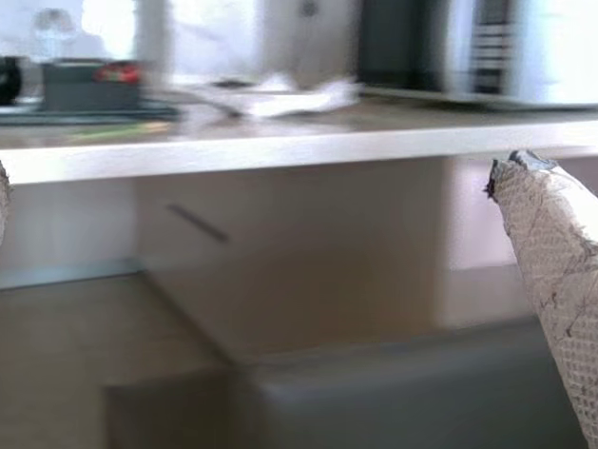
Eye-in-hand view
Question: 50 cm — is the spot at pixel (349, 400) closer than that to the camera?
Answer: Yes.

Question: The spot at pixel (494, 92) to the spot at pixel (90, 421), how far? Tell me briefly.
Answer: 122 cm or so.

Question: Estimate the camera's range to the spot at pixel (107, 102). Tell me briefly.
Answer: The depth is 89 cm.

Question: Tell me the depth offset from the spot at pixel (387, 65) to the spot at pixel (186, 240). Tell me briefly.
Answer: The spot at pixel (186, 240) is farther by 62 cm.

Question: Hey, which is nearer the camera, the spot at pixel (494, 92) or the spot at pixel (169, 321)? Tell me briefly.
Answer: Going with the spot at pixel (494, 92).

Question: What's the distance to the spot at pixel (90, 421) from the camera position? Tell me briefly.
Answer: That's 155 cm.

